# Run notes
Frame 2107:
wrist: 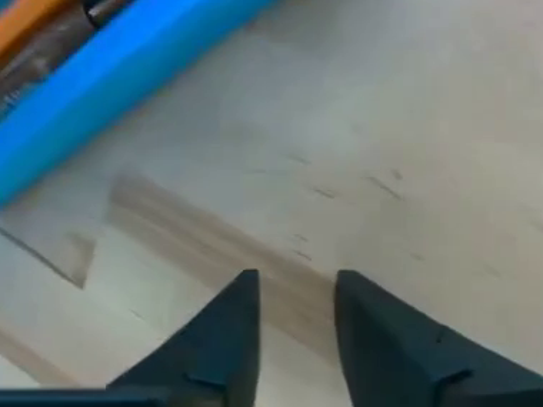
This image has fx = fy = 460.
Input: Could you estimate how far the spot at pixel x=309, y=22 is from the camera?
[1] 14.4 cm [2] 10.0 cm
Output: 2
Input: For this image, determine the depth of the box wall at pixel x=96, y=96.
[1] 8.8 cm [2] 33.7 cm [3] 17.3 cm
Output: 1
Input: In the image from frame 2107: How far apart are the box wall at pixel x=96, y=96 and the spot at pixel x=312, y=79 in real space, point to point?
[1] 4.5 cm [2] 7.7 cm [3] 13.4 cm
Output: 1
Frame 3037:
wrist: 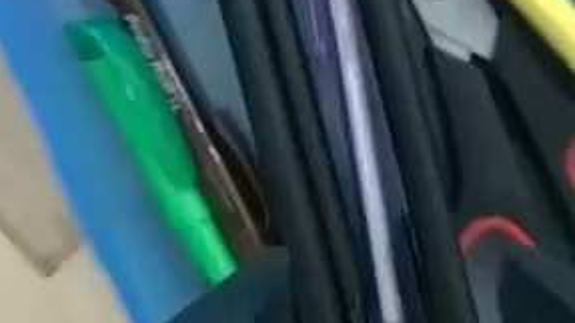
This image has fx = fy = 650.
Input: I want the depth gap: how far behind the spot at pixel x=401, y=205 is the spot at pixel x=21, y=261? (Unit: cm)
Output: 2.5 cm
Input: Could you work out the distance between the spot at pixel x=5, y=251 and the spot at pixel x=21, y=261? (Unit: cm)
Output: 0.6 cm
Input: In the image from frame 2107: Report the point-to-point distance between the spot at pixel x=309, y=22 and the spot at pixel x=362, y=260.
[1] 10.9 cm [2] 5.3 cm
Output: 2
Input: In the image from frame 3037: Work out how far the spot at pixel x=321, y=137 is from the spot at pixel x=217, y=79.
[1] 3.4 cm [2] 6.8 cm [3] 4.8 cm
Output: 1
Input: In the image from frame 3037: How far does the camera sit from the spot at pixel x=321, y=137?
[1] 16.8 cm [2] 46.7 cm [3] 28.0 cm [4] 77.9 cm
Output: 1
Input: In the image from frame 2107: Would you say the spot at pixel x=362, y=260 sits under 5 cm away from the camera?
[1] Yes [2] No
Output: 2
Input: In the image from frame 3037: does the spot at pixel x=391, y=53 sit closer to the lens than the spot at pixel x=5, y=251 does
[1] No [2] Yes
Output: 2
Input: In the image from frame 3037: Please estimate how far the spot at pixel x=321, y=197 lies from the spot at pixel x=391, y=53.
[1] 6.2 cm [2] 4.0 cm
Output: 2
